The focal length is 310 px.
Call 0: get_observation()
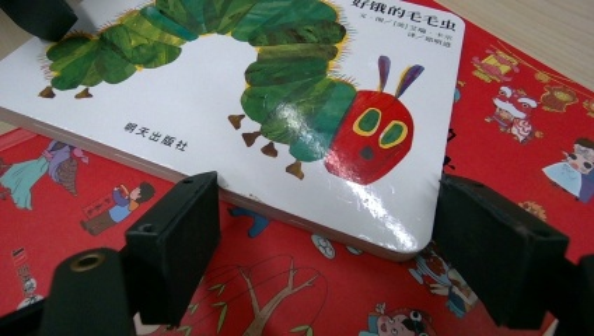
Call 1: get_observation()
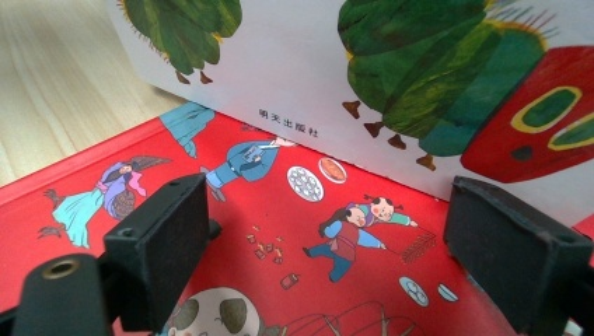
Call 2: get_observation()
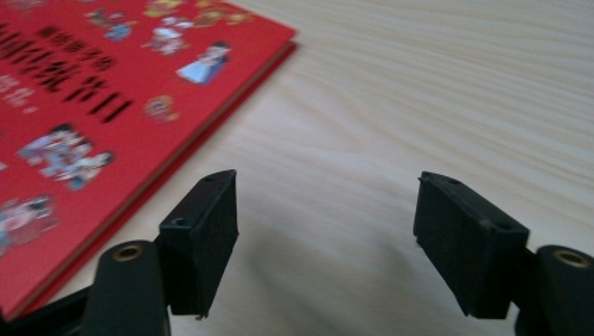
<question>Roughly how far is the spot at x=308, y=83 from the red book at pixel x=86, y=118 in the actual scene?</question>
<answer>10 cm</answer>
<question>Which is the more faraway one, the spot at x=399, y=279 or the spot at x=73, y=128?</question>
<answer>The spot at x=73, y=128</answer>
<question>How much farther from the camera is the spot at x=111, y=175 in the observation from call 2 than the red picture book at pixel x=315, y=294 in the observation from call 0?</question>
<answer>2 cm</answer>
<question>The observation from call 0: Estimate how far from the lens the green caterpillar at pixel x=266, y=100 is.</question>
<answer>10 cm</answer>
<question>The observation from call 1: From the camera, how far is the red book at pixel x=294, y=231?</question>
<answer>10 cm</answer>
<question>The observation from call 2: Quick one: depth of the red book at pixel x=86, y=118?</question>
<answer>13 cm</answer>
